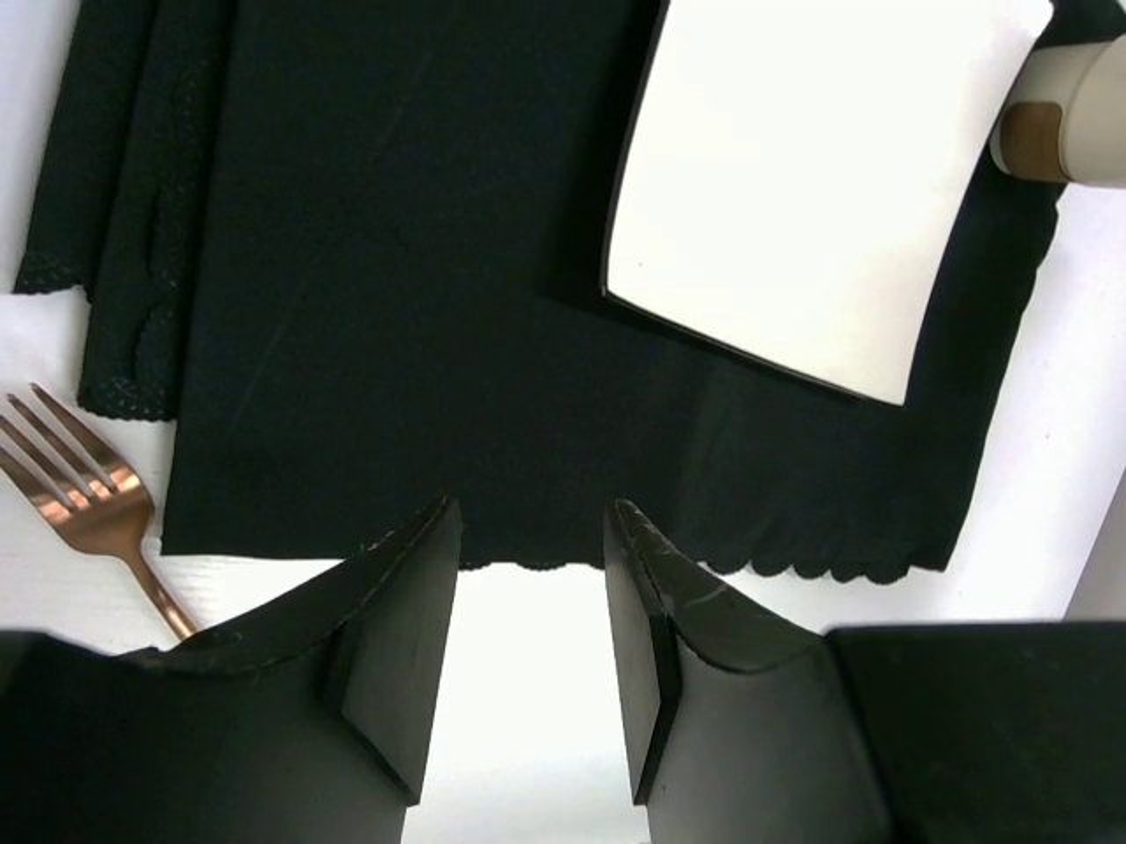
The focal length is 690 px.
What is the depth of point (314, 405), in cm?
23.0
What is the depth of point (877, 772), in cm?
3.2
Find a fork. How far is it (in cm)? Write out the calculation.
Location: (99, 514)
Opposite edges: (70, 544), (137, 477)
Apparent size = sqrt((137 - 70)**2 + (544 - 477)**2) = 95 px
True size ~ 2.8 cm
Distance from the camera = focal length * true size / apparent size = 690 * 2.8 / 95 = 20.3 cm
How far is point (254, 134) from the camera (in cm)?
19.9
